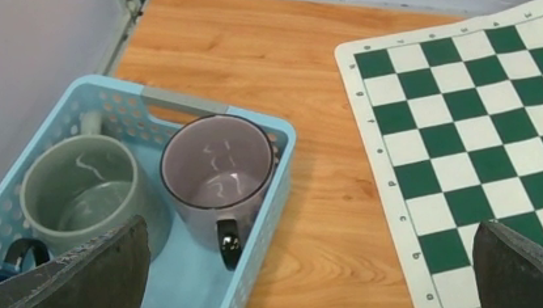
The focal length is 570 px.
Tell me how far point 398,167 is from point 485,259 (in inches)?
15.75

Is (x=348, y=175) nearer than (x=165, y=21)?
Yes

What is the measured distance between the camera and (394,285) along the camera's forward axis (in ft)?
1.53

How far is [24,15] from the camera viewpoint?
555mm

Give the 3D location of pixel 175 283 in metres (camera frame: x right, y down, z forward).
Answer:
(-0.080, 0.110, 0.483)

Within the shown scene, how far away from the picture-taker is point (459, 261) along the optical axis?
1.542ft

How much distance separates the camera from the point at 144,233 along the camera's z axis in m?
0.15

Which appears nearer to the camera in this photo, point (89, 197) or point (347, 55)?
point (89, 197)

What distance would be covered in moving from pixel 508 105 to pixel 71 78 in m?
0.47

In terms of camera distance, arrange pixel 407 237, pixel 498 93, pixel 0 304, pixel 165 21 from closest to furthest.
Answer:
pixel 0 304
pixel 407 237
pixel 498 93
pixel 165 21

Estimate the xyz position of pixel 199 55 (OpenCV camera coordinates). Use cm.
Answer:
(-7.8, -10.8, 63.5)

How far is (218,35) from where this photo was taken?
25.62 inches

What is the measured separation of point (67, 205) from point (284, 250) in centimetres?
18.9

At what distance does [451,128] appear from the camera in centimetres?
54.7

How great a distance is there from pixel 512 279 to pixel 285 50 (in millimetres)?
531

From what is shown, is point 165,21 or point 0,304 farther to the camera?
point 165,21

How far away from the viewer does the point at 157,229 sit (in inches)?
19.06

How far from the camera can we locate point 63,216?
49.1cm

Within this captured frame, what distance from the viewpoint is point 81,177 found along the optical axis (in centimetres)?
49.2

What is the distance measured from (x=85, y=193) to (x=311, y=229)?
19.8 cm

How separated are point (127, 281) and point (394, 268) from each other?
1.226 feet

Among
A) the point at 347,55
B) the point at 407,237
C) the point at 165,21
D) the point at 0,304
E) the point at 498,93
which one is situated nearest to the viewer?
the point at 0,304

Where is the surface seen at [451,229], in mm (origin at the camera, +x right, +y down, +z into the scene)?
(160, 66, 488)
